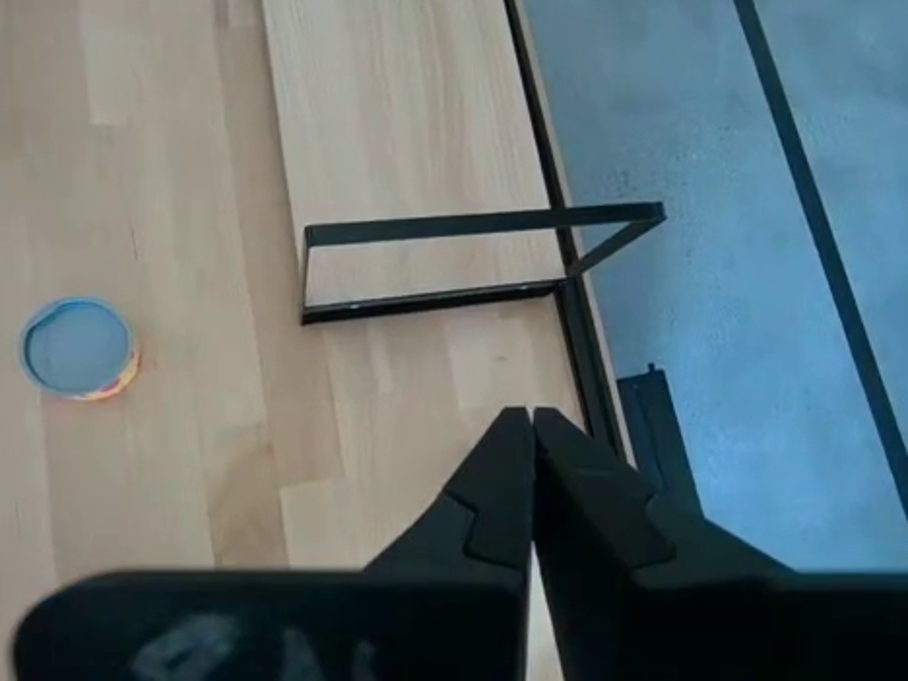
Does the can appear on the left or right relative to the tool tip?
left
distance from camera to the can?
roughly 401 millimetres
